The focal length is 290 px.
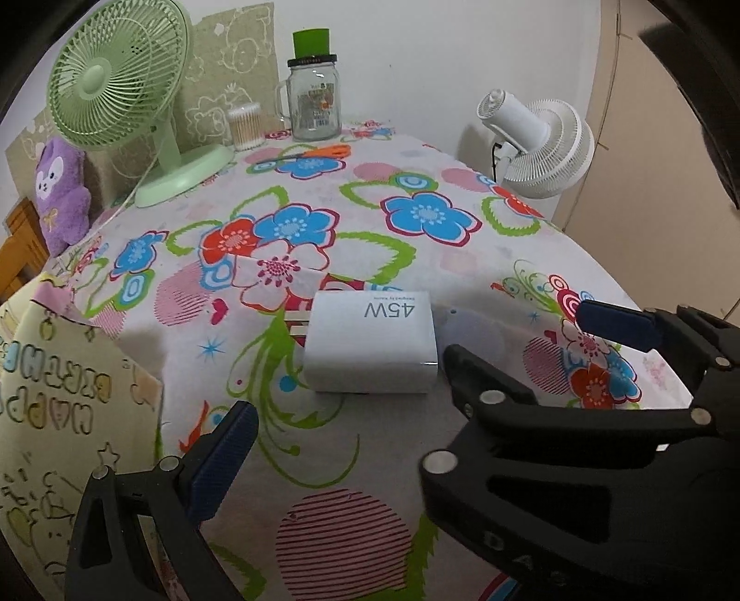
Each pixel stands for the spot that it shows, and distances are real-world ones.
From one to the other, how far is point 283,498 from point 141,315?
16.7cm

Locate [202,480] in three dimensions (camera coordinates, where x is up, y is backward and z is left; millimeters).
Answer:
(-45, -62, 49)

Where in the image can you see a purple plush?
[62,199]

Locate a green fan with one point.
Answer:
(120, 93)

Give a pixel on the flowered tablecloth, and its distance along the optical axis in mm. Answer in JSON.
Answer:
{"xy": [416, 258], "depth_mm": 187}

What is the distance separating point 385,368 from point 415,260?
98mm

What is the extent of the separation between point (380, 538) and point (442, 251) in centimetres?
17.7

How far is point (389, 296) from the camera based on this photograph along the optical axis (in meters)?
0.133

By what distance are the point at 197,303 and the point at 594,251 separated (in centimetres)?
127.0

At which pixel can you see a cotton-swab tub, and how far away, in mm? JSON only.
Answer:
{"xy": [245, 127], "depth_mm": 337}

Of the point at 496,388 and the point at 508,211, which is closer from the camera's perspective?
the point at 496,388

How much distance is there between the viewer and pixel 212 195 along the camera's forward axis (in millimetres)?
264

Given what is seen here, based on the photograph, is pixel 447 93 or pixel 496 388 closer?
pixel 496 388

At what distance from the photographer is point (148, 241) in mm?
220

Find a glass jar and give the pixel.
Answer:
(314, 104)

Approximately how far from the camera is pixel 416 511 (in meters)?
0.098

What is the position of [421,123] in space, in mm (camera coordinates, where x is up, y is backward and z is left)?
(464, -536, -112)

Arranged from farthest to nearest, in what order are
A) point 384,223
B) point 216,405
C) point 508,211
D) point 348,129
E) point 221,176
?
1. point 348,129
2. point 221,176
3. point 508,211
4. point 384,223
5. point 216,405

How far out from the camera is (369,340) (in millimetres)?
119

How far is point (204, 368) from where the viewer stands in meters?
0.137

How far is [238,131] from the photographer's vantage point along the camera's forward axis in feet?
1.113

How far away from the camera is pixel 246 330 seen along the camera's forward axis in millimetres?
152

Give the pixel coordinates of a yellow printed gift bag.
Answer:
[50,416]
